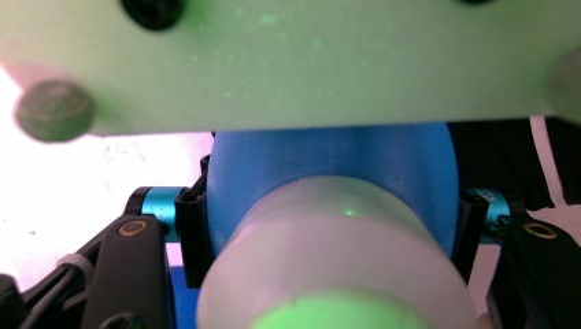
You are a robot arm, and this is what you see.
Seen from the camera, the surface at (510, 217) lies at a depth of 9.1 cm.
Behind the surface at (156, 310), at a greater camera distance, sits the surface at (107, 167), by 22.3 cm.
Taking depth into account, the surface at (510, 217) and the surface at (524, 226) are 0.6 cm apart.
